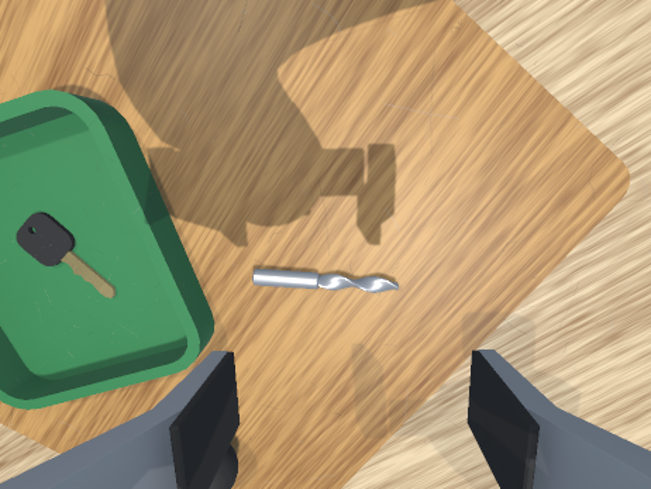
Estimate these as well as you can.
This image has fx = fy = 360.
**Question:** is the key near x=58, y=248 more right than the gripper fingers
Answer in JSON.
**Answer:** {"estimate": false}

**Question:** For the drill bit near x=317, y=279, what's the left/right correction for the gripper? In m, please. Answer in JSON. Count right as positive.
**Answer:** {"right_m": -0.019}

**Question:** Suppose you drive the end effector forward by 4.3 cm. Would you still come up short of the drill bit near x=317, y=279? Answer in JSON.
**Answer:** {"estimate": true}

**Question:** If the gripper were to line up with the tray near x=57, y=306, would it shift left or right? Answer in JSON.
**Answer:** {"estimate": "left"}

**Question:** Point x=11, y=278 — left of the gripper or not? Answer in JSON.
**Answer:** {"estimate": true}

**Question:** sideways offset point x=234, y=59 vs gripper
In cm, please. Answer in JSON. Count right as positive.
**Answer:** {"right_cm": -5.7}

